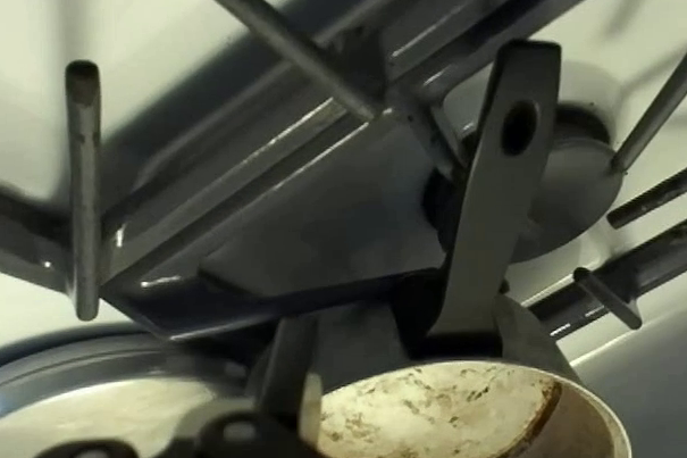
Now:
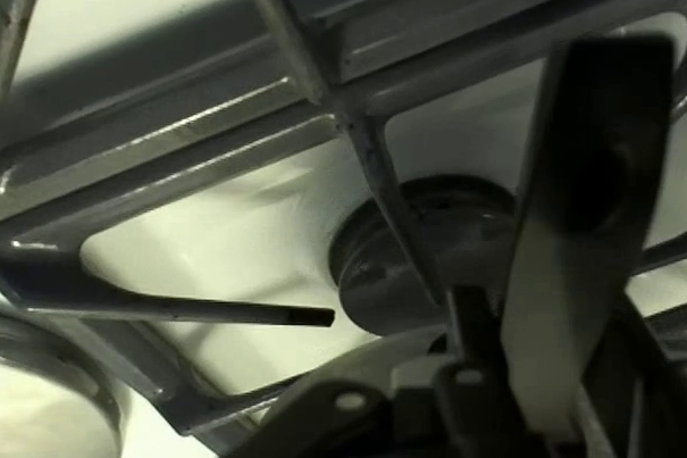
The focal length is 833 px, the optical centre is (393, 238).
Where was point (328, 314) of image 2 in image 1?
[434, 271]
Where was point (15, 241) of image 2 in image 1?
[143, 282]
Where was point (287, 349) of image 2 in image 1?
hidden
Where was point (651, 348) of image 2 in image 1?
on the gripper
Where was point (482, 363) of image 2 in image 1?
on the gripper
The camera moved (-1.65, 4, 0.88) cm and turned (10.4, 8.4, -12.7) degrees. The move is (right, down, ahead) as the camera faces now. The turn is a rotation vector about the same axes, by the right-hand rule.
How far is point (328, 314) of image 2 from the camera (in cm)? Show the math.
In image 1: (434, 271)
Lens distortion: small
Corrected for the turn = (434, 271) rotated by (-10.4, -8.4, 12.7) degrees = (286, 420)
Parallax in y = 420 - 314 = 106 px
Pixels from centre = 420 - 238 = 182 px
Depth = (focal length * move down - pixels from centre * move ahead) / parallax = (833 * 4 - 182 * 0.88) / 106 = (3332 - 160.16) / 106 = 3171.84 / 106 = 29.9 cm
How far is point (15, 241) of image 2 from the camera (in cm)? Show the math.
In image 1: (143, 282)
Lens distortion: small
Corrected for the turn = (143, 282) rotated by (-10.4, -8.4, 12.7) degrees = (-25, 367)
Parallax in y = 367 - 241 = 126 px
Pixels from centre = 367 - 238 = 129 px
Depth = (focal length * move down - pixels from centre * move ahead) / parallax = (833 * 4 - 129 * 0.88) / 126 = (3332 - 113.52) / 126 = 3218.48 / 126 = 25.5 cm
